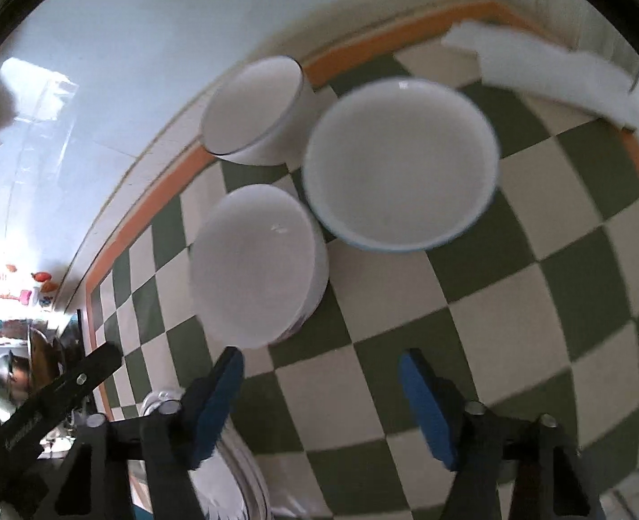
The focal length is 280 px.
Q: If you measured straight from the surface at (463, 286) to the surface at (199, 332) with a ruler, what would you get?
A) 26 centimeters
B) 56 centimeters
C) 12 centimeters
D) 6 centimeters
A: A)
Q: What's the camera depth reading for the surface at (318, 417)?
A) 21 centimeters
B) 89 centimeters
C) 43 centimeters
D) 185 centimeters
A: A)
Q: Guess how far the surface at (219, 60) is from the lens.
A) 24 centimeters
B) 42 centimeters
A: A)
Q: In this picture, how far from the camera is the surface at (268, 347)?
A) 42 centimeters
B) 24 centimeters
A: B)
Q: Estimate depth: the surface at (463, 286).
A) 6 centimeters
B) 18 centimeters
C) 10 centimeters
A: B)
